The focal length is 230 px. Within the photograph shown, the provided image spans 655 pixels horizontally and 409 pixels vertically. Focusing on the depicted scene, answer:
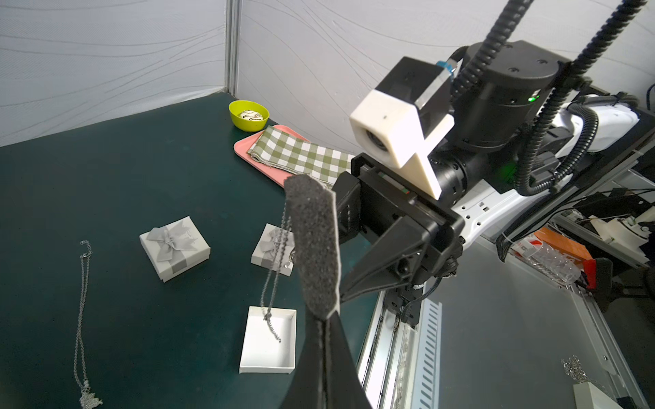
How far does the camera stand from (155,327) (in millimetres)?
312

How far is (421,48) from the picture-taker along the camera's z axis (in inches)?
21.63

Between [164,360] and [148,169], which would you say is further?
[148,169]

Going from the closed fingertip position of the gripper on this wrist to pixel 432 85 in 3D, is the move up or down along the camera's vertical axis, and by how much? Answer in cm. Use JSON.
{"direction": "up", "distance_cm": 10.5}

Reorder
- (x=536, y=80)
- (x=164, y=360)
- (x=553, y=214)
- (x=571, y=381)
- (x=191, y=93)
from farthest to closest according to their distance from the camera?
(x=191, y=93) > (x=553, y=214) > (x=571, y=381) > (x=164, y=360) > (x=536, y=80)

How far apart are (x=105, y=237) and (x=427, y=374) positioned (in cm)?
56.4

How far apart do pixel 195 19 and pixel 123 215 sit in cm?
53.6

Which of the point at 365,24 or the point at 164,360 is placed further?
the point at 365,24

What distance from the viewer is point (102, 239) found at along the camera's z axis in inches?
14.34

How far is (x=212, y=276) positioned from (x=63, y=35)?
0.511 m

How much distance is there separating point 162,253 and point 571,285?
1.021 m

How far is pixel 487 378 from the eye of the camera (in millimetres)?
404

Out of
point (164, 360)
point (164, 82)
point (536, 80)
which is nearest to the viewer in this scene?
point (536, 80)

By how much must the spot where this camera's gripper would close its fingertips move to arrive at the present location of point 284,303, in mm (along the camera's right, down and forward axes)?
(-68, 117, 290)

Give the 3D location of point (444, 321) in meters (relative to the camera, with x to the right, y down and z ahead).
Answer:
(0.238, 0.231, 0.455)

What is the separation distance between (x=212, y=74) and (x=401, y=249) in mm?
843

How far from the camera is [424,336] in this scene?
1.382ft

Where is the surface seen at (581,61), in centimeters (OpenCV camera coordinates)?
(16.2, -8.0, 14.4)

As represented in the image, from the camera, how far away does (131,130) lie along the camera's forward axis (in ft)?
1.776

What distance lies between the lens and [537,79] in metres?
0.141

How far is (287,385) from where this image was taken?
0.313 meters

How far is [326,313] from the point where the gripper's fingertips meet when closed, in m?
0.018

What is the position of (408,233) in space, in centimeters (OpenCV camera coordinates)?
(6.0, 2.4, 16.4)

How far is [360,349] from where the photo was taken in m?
0.376

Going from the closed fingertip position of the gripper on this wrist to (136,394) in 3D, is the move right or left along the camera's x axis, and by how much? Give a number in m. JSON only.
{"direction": "left", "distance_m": 0.218}

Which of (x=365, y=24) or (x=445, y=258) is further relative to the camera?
(x=365, y=24)

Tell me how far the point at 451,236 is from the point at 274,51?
0.756 m
